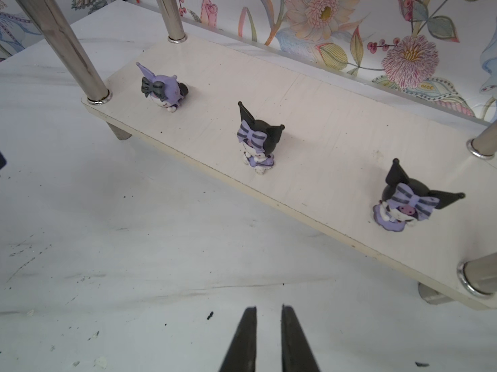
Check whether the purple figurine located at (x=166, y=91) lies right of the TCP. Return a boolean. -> false
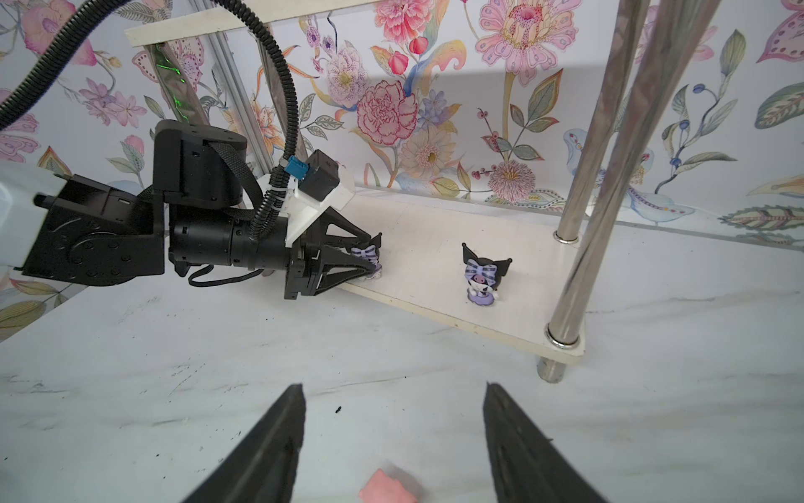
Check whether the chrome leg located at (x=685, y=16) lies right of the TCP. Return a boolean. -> true
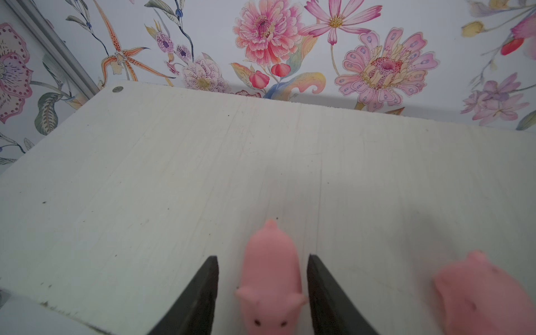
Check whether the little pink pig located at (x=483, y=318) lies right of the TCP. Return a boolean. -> true
